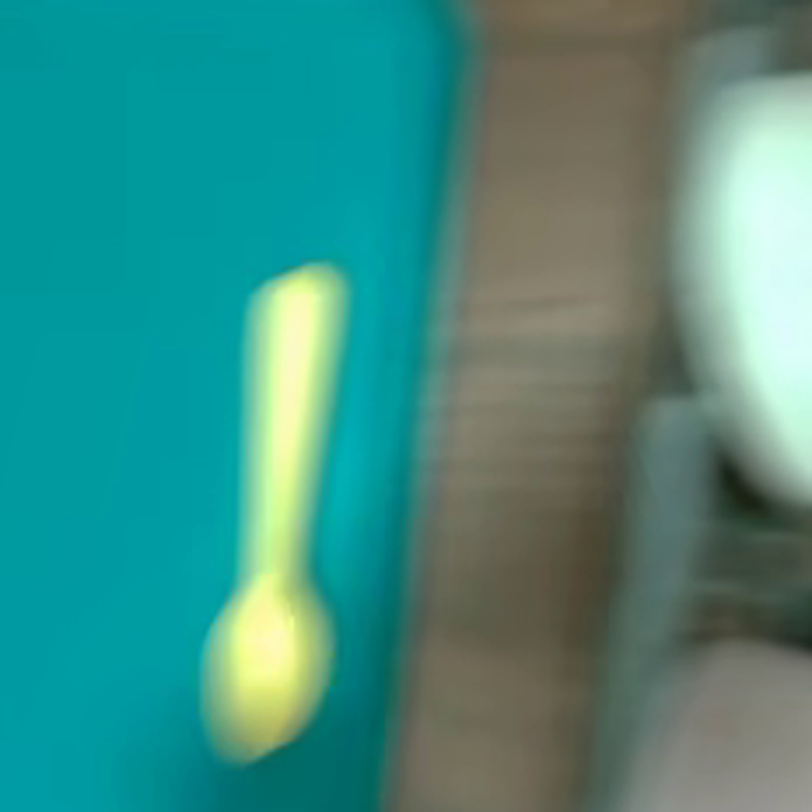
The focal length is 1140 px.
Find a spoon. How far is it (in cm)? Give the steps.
Pixel: (271, 631)
Edge pixels: (255, 757), (318, 264)
Apparent size = √((318 − 255)² + (757 − 264)²) = 497 px
True size ≈ 16.6 cm
Distance = focal length × true size / apparent size = 1140 × 16.6 / 497 = 38.1 cm
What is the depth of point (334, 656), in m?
0.380
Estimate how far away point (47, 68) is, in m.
0.436
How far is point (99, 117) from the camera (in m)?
0.429
